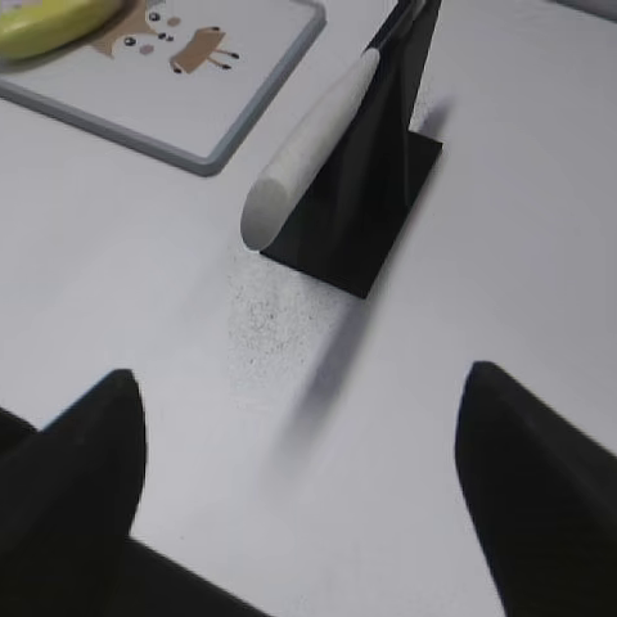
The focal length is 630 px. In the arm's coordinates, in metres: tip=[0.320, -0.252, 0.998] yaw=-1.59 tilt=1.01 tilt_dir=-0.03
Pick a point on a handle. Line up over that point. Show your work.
Handle: at (311, 140)
Going straight down, the gripper lands at: (296, 591)
Offset right in the picture ~ 0.007 m
Offset up in the picture ~ 0.158 m
Picture right, in the arm's axes = (cos(yaw), sin(yaw)) = (cos(-1.59), sin(-1.59)) = (-0.019, -1.000)
Picture up, in the arm's axes = (-sin(yaw), cos(yaw)) = (1.000, -0.019)
Move = offset right * picture right + offset up * picture up = 0.007 * (-0.019, -1.000) + 0.158 * (1.000, -0.019) = (0.158, -0.010) m
Target = tip + move = (0.320, -0.252) + (0.158, -0.010) = (0.478, -0.262) m
Length of the move = sqrt(0.158**2 + (-0.010)**2) = 0.158 m
Lined up before moving (within 0.02 m)? 0.158 >= 0.02, so no
